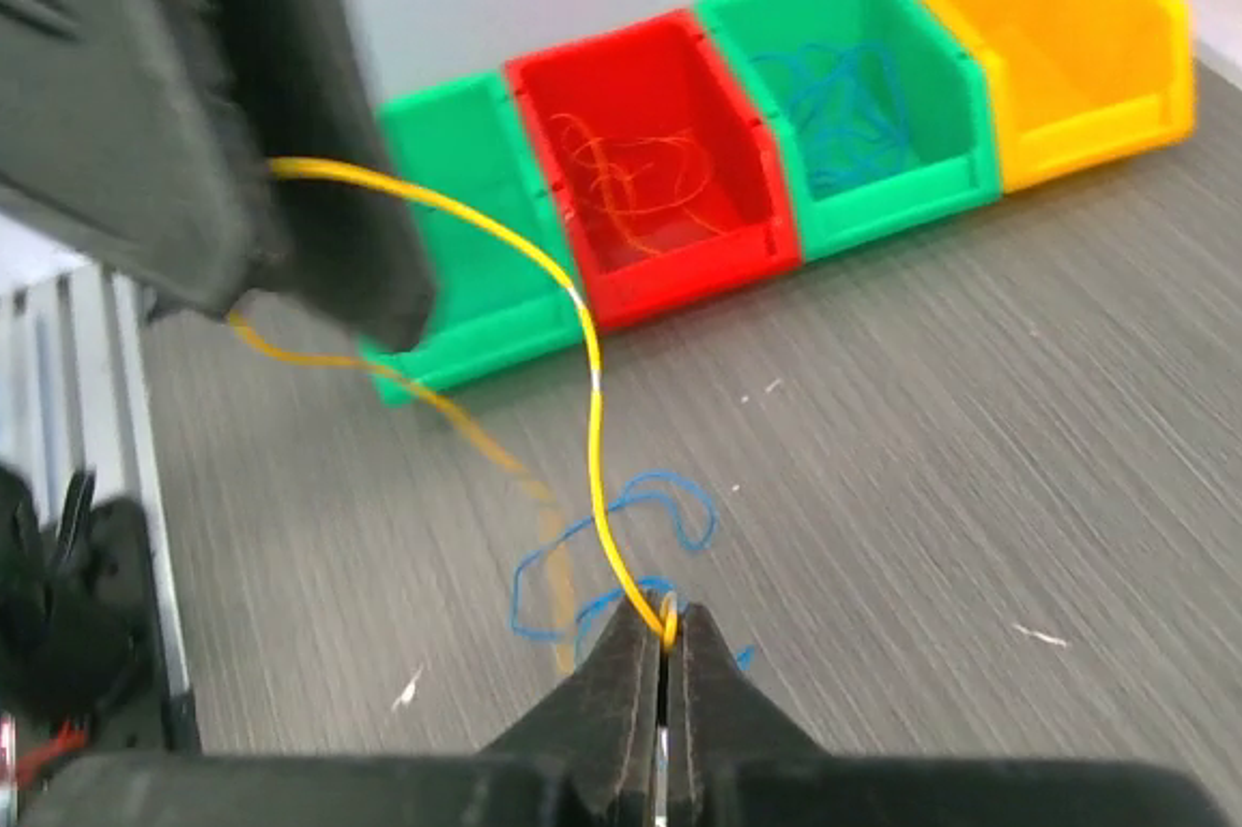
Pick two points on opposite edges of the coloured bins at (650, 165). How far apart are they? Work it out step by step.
Actual size ≈ 11.7 cm
Edge pixels: (554, 199), (763, 126)
Size in pixels = √((763 − 554)² + (199 − 126)²) = 221 px
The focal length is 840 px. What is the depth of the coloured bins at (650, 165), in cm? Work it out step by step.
Depth = focal length × actual size / size in pixels = 840 × 11.7 / 221 = 44.5 cm
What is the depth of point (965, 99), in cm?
45.5
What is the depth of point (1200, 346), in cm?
44.0
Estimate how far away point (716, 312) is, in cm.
48.8
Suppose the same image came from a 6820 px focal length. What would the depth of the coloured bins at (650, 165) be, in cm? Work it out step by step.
Depth = focal length × actual size / size in pixels = 6820 × 11.7 / 221 = 361.1 cm
